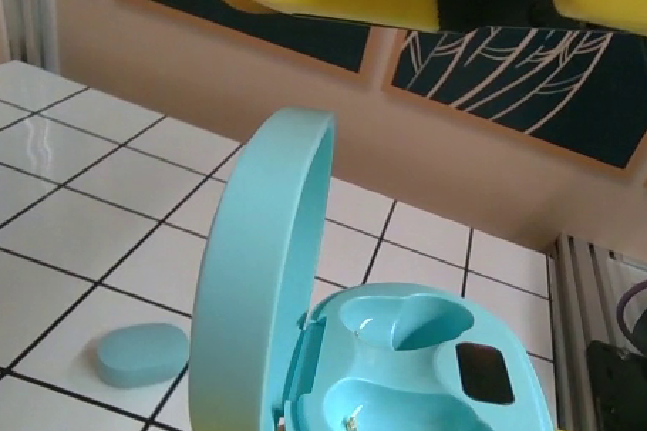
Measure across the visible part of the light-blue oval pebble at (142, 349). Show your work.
Actual size ≈ 4.4 cm
Endpoints: (140, 324), (146, 384)
Size in the image = √((146 - 140)² + (384 - 324)²) = 60 px
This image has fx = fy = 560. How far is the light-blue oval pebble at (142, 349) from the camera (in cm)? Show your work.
Distance from the camera = focal length · actual size / size in the image = 560 · 4.4 / 60 = 41.1 cm
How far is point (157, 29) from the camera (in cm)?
69.1
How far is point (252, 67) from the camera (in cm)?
70.0
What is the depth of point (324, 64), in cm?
68.6
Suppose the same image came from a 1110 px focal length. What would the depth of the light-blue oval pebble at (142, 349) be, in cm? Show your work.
Distance from the camera = focal length · actual size / size in the image = 1110 · 4.4 / 60 = 81.4 cm
